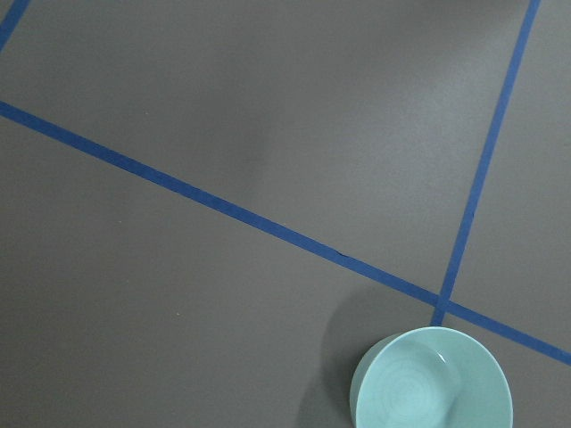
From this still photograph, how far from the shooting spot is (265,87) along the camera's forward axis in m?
0.34

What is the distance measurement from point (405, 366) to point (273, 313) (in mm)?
114

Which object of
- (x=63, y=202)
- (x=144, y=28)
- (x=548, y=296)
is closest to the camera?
(x=63, y=202)

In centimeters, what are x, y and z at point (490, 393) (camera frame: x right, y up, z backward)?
(15.3, -13.4, -30.9)

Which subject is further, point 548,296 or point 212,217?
point 548,296

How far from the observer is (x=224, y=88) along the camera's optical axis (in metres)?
0.34

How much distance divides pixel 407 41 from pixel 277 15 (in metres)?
0.12

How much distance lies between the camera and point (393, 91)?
362 mm

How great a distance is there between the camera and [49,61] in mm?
316

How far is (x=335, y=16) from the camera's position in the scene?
361 millimetres

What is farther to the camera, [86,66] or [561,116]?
[561,116]

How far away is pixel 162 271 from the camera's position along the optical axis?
31.3 centimetres

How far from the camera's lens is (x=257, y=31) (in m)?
0.35

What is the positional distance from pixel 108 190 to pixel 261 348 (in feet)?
0.55

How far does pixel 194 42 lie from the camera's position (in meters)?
0.34

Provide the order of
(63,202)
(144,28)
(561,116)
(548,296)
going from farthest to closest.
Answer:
(561,116) > (548,296) > (144,28) > (63,202)

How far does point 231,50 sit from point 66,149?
151 millimetres

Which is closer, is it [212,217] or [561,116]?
[212,217]

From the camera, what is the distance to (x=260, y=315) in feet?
1.06

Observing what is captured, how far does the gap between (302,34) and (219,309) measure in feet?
0.78

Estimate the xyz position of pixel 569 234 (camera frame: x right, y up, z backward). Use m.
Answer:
(0.259, -0.017, -0.377)

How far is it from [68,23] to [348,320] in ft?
1.05

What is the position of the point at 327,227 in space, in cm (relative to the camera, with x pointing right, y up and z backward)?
(3.5, -1.0, -33.9)
